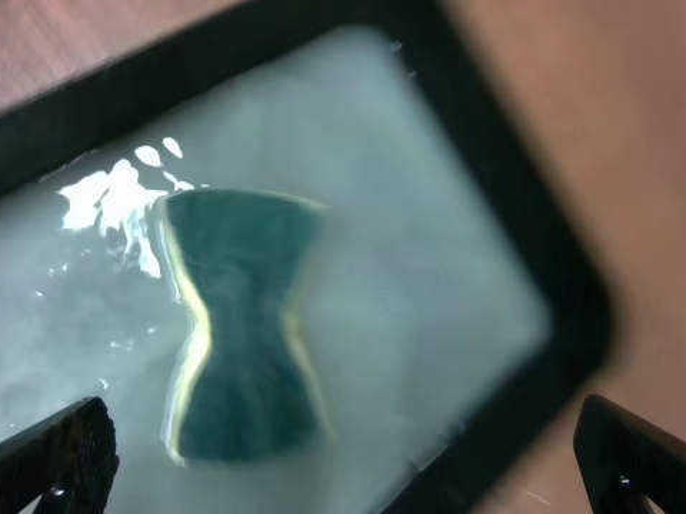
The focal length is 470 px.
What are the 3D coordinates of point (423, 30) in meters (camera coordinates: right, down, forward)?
(0.033, -0.093, 0.189)

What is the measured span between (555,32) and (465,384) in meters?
0.197

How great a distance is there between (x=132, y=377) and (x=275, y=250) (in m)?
0.068

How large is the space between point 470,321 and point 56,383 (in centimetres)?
16.4

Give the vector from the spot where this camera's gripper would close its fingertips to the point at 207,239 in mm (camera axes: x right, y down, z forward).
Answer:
(-42, -40, 52)

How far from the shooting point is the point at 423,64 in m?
0.199

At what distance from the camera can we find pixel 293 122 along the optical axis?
7.53 inches

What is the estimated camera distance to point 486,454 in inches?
7.16

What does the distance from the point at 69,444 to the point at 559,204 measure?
18.0 centimetres

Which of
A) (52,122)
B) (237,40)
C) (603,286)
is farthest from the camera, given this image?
(603,286)

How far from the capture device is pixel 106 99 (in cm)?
14.4

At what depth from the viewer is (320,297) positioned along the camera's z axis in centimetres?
18.8

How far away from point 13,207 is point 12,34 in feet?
0.207

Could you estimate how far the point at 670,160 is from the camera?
277 mm

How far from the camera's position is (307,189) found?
0.626ft

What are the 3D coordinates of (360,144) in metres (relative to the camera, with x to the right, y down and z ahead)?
(0.008, -0.049, 0.201)

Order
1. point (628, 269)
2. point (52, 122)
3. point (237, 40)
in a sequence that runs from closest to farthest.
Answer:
point (52, 122) → point (237, 40) → point (628, 269)

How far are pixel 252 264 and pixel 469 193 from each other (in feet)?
0.376

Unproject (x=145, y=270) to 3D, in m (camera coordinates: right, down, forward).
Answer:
(-0.071, 0.005, 0.166)

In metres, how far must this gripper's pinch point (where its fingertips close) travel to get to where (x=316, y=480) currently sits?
0.101

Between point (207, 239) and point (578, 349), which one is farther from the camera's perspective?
point (578, 349)

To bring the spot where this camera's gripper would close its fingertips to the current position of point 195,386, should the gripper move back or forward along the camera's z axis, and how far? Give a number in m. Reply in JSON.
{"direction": "forward", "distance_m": 0.049}

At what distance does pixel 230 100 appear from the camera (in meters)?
0.183

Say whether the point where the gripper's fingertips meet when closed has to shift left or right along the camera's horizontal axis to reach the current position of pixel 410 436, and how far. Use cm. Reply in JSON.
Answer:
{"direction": "right", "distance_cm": 2.9}

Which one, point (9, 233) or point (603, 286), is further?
point (603, 286)

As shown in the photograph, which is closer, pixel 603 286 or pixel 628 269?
pixel 603 286

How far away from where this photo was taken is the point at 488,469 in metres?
0.176
